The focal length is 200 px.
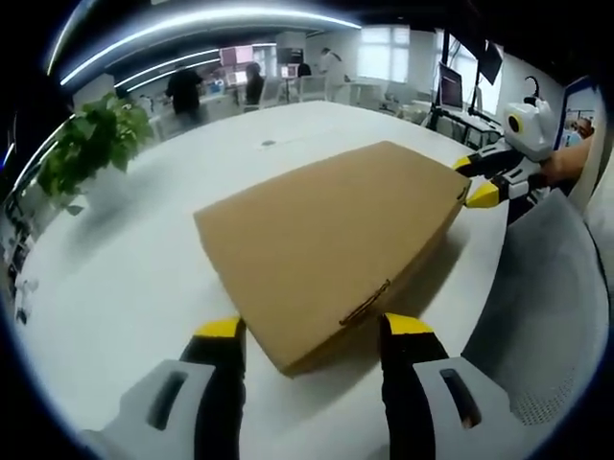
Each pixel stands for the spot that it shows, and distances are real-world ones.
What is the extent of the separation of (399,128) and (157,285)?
0.864 meters

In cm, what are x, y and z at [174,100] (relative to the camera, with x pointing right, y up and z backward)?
(-178.8, 163.8, -172.7)

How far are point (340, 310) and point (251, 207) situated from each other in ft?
0.347

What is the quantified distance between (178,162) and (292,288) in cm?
60.0

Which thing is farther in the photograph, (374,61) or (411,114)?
(374,61)

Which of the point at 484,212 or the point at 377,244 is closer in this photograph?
the point at 377,244

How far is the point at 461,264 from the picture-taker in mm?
226

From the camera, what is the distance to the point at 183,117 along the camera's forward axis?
1.965m

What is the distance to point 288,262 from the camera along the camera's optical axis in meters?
0.117

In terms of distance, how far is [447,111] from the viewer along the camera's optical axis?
0.670 m

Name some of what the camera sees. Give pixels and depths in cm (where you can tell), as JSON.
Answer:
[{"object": "flat brown cardboard shoe box", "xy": [326, 235], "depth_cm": 13.2}, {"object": "white table", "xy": [125, 277]}, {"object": "plant", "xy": [92, 143]}, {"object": "grey mesh chair", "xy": [547, 307]}]

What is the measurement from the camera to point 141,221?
11.71 inches

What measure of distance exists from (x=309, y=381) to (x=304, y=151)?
0.466 meters

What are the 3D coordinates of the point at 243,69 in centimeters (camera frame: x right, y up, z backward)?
(-116.1, 260.1, -240.6)

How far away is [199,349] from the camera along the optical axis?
69 mm

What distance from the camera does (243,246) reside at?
0.127m

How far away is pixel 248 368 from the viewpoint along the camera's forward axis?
0.483ft

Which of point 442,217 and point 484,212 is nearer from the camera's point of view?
point 442,217
